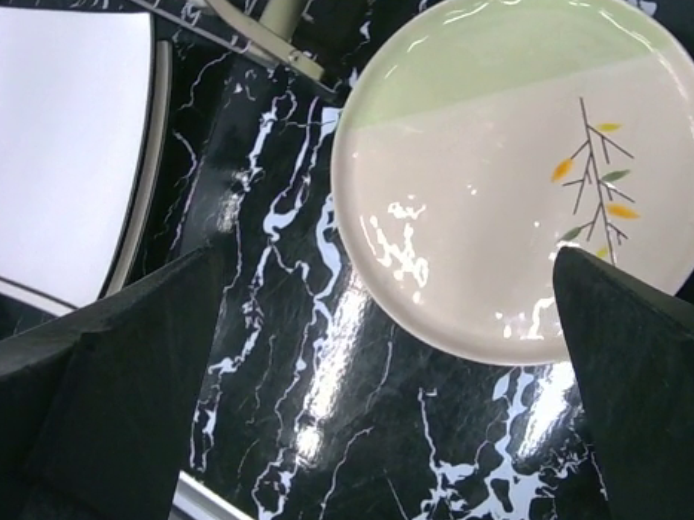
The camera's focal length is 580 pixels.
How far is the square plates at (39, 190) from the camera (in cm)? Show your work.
Actual size ≈ 22.1 cm
Endpoints: (14, 298), (82, 12)
Apparent size = √((82 - 14)² + (298 - 12)²) = 294 px
Distance = focal length × actual size / apparent size = 580 × 22.1 / 294 = 43.6 cm
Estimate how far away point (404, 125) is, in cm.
34.9
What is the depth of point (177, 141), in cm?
42.5
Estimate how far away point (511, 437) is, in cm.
31.0
